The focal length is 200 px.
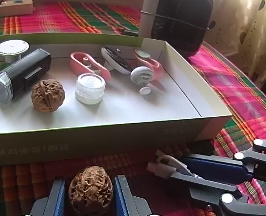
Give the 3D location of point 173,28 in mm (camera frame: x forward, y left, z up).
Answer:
(302, -68, 127)

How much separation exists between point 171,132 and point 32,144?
0.103m

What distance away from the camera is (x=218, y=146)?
20.3 cm

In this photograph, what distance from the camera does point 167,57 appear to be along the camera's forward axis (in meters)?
0.277

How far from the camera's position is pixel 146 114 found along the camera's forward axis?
0.201m

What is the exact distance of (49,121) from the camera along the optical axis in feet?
0.510

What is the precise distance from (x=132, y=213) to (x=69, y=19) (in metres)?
0.369

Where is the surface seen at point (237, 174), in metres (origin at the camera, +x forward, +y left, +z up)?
(0.127, -0.079, -0.044)

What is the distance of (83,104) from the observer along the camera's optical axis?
0.183 m

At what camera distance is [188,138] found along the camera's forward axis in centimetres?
18.0

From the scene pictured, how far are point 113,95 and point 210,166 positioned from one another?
11.7cm

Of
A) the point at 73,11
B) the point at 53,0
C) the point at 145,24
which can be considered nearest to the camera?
the point at 145,24

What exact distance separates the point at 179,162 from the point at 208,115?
0.318 feet

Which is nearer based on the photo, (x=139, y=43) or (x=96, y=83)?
(x=96, y=83)

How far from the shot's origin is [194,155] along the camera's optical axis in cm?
14.9

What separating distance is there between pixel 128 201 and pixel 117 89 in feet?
0.464

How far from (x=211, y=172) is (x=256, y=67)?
0.801 metres

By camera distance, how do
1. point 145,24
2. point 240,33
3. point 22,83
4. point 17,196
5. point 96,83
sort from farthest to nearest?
1. point 240,33
2. point 145,24
3. point 96,83
4. point 22,83
5. point 17,196

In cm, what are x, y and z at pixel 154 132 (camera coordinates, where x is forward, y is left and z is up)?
(15.0, -1.6, -1.8)

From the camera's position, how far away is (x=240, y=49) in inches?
28.27

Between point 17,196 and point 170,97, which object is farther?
point 170,97

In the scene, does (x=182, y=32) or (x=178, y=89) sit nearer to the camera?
(x=178, y=89)

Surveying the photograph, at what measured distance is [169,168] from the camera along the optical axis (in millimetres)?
139
